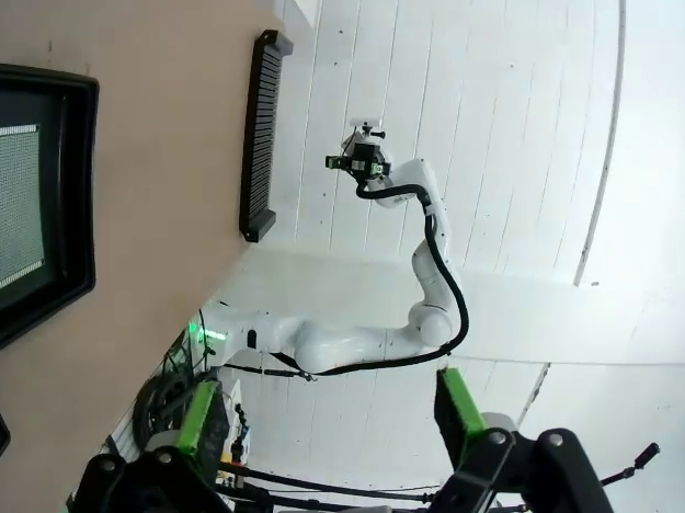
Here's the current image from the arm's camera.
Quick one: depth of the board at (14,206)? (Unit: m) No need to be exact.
approx. 0.23 m
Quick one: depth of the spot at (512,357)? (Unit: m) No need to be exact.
approx. 2.31 m
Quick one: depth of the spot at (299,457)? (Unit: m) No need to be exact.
approx. 2.75 m
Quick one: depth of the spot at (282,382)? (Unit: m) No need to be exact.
approx. 2.50 m
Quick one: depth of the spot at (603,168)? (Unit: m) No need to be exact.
approx. 1.93 m
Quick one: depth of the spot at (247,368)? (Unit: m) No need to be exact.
approx. 2.39 m
